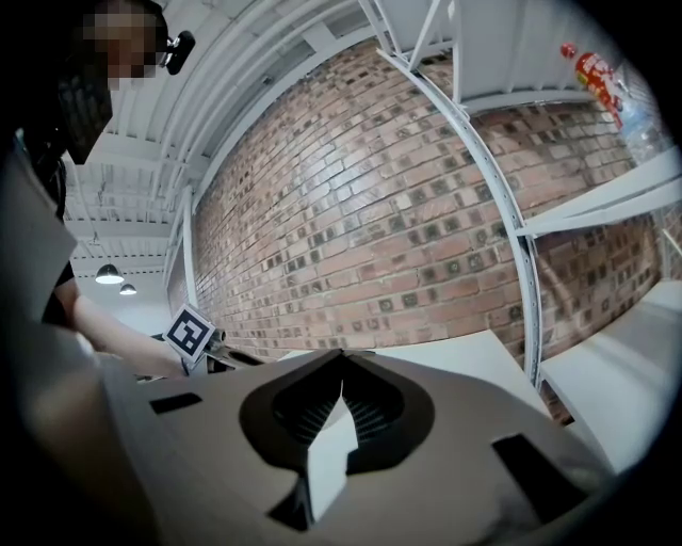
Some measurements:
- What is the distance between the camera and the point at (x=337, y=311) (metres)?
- Around 0.616 metres.
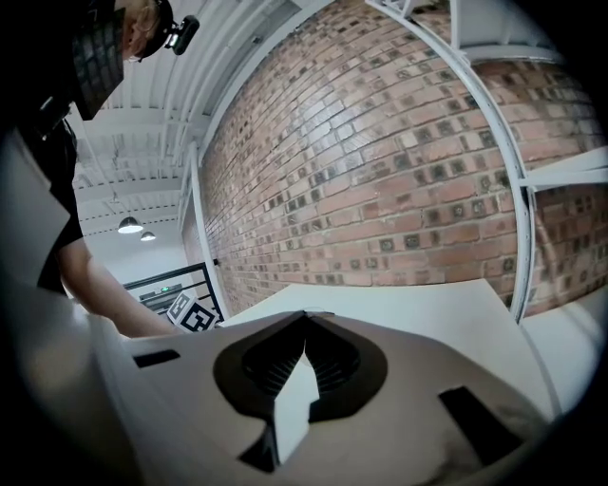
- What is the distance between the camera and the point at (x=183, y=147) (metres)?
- Around 1.598 metres.
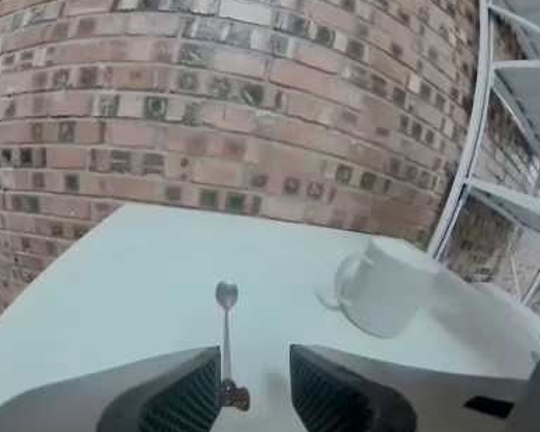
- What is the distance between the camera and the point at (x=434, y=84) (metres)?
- Around 0.496 metres.
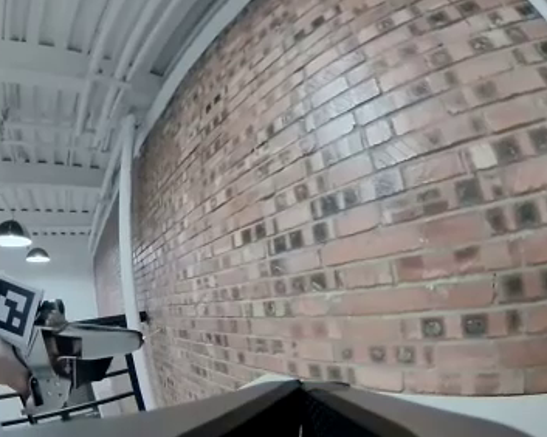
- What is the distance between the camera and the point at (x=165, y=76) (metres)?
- Around 2.035 metres.
